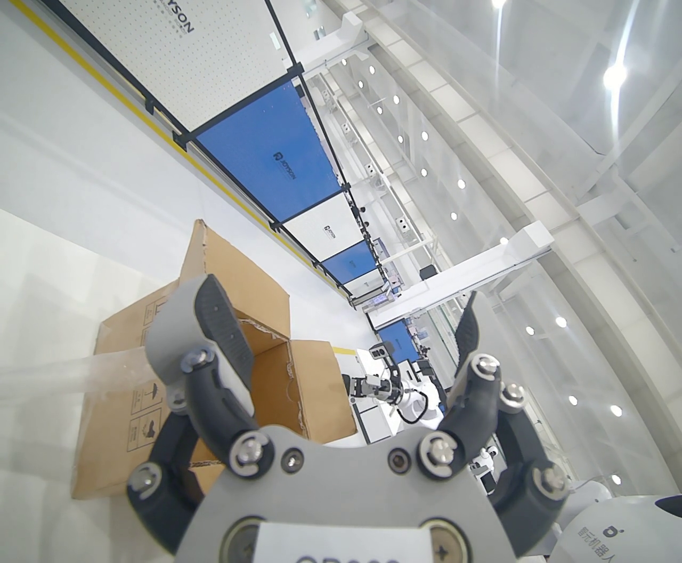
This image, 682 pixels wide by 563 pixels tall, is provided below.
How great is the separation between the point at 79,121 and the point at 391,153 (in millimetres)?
8227

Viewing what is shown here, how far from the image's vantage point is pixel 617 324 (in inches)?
173.57

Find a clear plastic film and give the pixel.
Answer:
(55, 372)

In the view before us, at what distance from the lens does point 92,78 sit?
133.2 centimetres

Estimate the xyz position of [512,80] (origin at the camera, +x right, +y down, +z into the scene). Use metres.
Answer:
(3.416, -4.170, 4.917)

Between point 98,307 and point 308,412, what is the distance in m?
0.42

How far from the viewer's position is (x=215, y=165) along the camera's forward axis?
2.33 meters

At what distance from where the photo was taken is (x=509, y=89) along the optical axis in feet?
16.66

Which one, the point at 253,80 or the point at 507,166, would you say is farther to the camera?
the point at 507,166

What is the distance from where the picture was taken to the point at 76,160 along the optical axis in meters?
1.06

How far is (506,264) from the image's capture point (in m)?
5.41

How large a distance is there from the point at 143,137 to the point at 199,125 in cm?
52.1

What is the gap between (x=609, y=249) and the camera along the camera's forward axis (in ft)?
15.19

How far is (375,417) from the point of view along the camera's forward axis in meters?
3.15

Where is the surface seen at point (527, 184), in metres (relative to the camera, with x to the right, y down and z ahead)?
(3.836, -2.082, 5.248)

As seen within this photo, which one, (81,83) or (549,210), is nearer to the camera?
(81,83)

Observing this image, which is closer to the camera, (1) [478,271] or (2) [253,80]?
(2) [253,80]

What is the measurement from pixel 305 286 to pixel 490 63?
20.313ft

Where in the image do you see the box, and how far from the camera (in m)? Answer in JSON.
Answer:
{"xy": [274, 373], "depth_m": 0.578}
